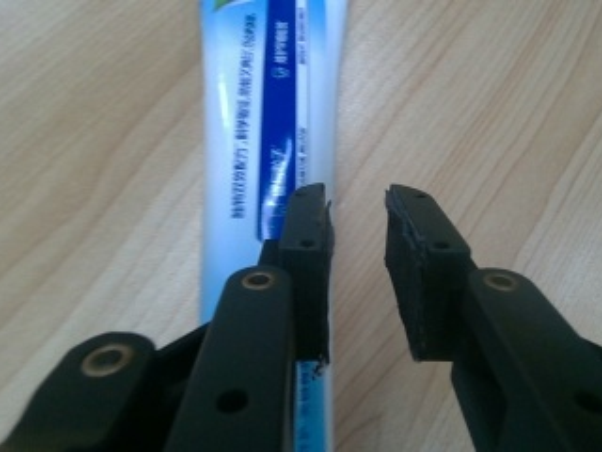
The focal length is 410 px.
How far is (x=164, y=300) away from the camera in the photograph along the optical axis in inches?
5.52

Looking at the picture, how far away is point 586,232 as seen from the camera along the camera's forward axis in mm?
149

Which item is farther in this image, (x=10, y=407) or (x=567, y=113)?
(x=567, y=113)

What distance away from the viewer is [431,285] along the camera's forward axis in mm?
78

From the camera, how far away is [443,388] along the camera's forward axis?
136mm

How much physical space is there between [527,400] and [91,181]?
146 mm

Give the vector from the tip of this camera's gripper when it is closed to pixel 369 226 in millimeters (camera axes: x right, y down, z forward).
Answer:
(7, -2, 37)

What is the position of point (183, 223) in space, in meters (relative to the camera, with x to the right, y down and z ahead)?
(-0.041, -0.001, 0.146)

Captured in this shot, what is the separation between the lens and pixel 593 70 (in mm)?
166

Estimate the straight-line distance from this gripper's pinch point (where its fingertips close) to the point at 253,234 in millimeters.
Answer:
32

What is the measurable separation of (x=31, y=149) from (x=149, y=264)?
0.195ft

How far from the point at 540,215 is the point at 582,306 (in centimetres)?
3.6

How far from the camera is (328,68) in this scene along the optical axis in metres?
0.138

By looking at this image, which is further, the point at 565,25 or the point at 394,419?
the point at 565,25

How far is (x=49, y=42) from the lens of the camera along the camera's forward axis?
0.524 feet

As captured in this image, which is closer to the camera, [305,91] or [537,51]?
[305,91]

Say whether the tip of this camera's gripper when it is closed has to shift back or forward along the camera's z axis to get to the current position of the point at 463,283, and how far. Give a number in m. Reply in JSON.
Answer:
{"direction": "back", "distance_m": 0.033}

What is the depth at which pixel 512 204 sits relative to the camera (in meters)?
0.151

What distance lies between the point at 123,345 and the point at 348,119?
0.390ft

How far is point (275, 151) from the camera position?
12.4 centimetres

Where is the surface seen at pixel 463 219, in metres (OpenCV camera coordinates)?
(0.061, -0.002, 0.149)

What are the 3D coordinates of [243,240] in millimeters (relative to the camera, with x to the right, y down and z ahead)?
(-16, 4, 117)

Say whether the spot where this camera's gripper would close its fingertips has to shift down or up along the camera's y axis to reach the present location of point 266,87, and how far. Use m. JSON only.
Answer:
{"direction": "up", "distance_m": 0.045}

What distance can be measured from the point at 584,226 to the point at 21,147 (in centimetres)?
20.9

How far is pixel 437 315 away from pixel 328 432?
5.0 cm
